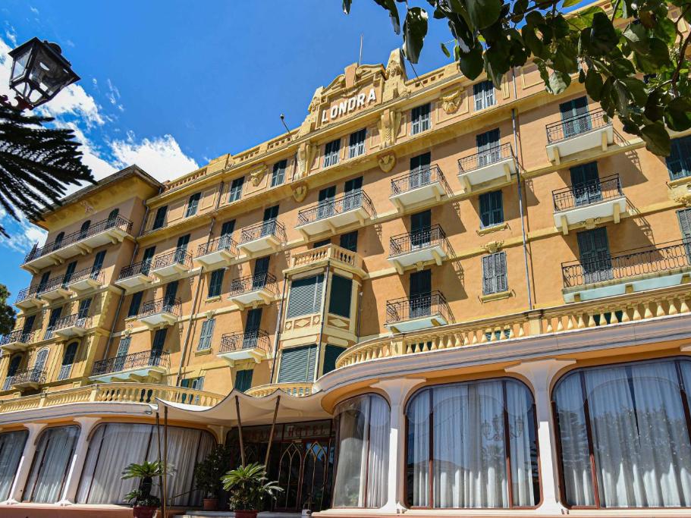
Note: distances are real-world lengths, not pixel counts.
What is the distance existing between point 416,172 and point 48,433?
63.7 feet

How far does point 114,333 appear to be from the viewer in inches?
1267

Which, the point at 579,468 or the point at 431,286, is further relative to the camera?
the point at 431,286

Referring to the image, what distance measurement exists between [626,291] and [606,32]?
1588cm

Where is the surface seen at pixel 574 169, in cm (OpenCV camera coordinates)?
(875, -342, 2120)

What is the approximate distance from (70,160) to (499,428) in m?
11.5

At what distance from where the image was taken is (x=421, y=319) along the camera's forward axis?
70.1 feet

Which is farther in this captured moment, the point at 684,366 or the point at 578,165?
the point at 578,165

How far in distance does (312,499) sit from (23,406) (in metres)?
14.8

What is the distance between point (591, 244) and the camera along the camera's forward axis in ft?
64.1

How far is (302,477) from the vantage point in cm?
1988

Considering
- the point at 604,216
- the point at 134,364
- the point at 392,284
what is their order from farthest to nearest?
the point at 134,364 → the point at 392,284 → the point at 604,216

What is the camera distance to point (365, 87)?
3014 cm

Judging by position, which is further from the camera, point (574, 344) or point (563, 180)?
point (563, 180)

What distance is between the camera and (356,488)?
1474cm

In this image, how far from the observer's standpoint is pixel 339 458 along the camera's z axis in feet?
51.8

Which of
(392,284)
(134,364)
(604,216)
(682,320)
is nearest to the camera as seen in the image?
(682,320)

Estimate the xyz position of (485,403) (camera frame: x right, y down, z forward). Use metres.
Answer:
(3.45, 3.54, 13.62)

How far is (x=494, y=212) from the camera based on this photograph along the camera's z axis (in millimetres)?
22361

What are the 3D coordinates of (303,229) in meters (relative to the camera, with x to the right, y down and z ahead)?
(-2.08, -1.45, 27.00)

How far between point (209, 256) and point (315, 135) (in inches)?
343

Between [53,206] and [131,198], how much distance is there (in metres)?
33.5

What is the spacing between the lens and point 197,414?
19338 millimetres
